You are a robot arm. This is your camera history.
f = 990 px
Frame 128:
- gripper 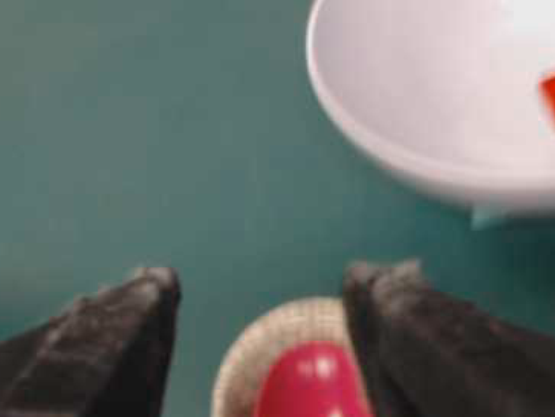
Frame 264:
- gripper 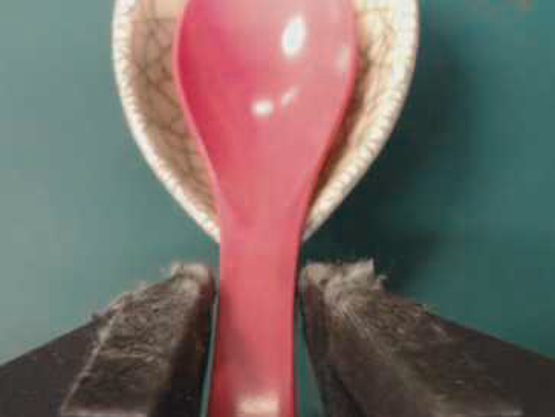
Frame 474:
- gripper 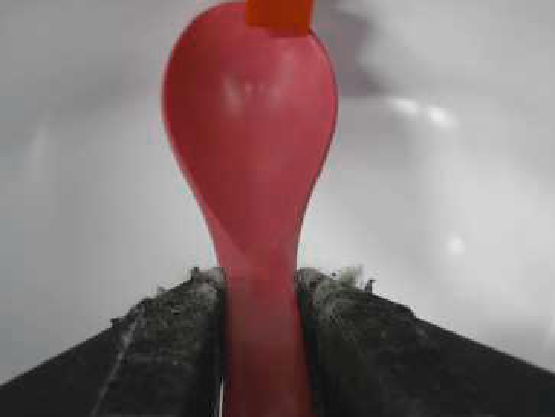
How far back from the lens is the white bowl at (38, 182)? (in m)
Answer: 0.234 m.
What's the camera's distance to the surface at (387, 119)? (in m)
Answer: 0.251 m.
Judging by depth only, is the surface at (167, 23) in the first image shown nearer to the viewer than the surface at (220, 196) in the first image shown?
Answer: Nope.
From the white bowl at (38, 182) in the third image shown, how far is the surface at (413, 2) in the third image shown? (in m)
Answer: 0.097 m.
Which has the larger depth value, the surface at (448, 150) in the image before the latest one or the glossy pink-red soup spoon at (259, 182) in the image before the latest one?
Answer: The surface at (448, 150) in the image before the latest one.
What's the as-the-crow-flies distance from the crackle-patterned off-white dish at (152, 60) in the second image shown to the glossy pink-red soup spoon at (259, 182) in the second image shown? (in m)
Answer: 0.041 m.
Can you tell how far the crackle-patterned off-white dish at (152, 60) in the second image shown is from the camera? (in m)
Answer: 0.210 m.
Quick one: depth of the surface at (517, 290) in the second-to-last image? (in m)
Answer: 0.205 m.
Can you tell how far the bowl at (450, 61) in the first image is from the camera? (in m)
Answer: 0.383 m.
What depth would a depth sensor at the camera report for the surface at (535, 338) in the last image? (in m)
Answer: 0.214 m.
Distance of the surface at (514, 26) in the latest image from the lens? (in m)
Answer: 0.218 m.
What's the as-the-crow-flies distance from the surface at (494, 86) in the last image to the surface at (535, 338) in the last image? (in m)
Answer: 0.058 m.
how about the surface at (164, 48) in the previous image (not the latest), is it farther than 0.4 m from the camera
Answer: Nope.
